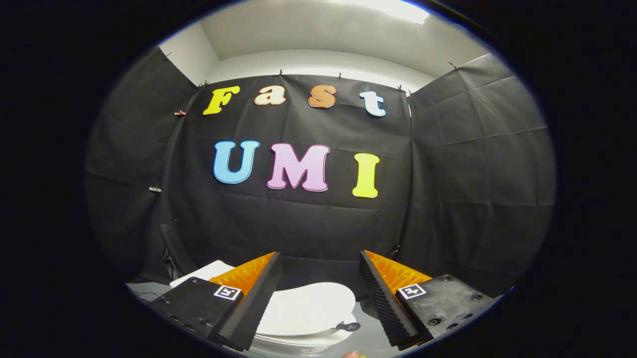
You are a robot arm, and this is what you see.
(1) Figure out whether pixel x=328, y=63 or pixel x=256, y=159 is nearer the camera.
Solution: pixel x=256, y=159
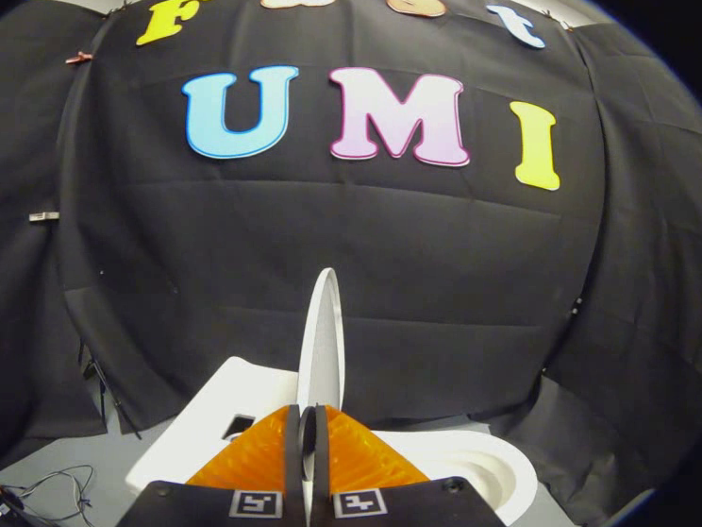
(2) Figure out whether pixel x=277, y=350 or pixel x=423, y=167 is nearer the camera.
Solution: pixel x=423, y=167
